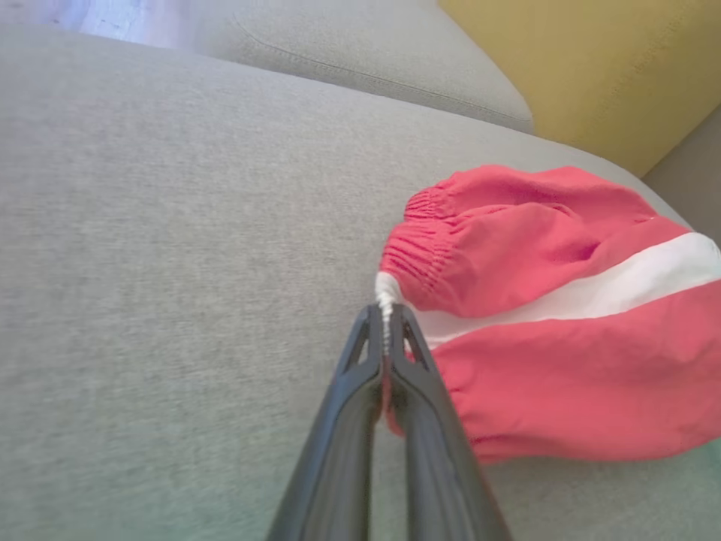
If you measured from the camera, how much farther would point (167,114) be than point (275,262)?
5 centimetres
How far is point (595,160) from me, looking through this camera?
51 centimetres
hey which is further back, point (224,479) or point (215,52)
point (215,52)
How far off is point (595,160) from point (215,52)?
53 centimetres
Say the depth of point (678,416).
16 centimetres
